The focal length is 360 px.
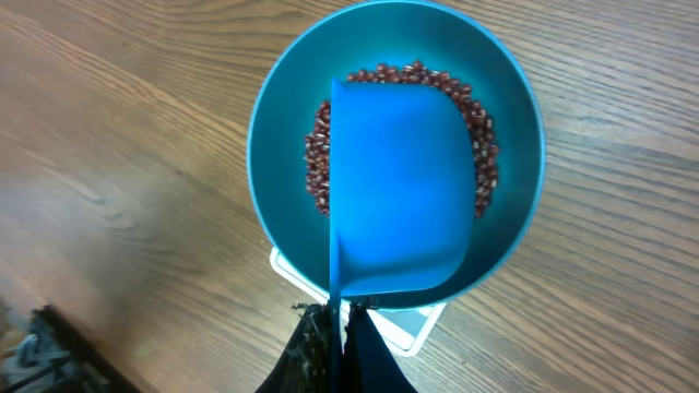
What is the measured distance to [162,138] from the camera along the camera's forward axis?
39.2 cm

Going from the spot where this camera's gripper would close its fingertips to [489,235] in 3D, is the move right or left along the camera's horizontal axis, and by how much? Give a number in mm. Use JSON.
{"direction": "right", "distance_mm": 83}

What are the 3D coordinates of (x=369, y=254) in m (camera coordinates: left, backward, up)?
(-0.006, -0.096, -0.016)

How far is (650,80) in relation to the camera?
0.727 ft

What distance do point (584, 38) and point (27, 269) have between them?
0.73m

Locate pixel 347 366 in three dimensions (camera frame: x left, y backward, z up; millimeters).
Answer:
(0, -70, -34)

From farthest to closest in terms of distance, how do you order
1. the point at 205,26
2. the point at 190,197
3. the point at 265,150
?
the point at 190,197 > the point at 205,26 > the point at 265,150

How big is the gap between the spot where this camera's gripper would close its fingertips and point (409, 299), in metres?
0.11

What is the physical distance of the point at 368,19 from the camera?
0.640ft

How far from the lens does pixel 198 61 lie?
0.36 meters

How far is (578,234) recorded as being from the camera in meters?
0.24

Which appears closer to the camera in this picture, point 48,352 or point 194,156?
point 194,156

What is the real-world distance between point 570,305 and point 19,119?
69.7 cm

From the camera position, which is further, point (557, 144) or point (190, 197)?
point (190, 197)

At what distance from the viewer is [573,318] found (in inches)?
9.82

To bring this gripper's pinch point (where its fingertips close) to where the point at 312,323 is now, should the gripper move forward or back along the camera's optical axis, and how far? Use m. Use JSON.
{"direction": "back", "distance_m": 0.017}

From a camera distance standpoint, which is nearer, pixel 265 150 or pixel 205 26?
pixel 265 150

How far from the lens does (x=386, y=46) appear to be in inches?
8.74

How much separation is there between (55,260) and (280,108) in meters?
0.48

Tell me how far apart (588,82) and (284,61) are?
0.655ft

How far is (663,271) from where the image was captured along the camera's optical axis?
0.746 ft

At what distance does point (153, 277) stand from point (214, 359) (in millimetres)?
122

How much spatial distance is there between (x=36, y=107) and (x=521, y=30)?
0.59m

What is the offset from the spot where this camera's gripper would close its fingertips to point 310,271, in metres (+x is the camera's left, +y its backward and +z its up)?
(0.022, -0.126, -0.013)

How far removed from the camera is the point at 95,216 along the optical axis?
0.45 m

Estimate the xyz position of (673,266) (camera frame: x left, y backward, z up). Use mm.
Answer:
(-210, -225, -46)

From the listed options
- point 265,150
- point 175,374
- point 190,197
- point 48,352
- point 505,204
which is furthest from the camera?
point 48,352
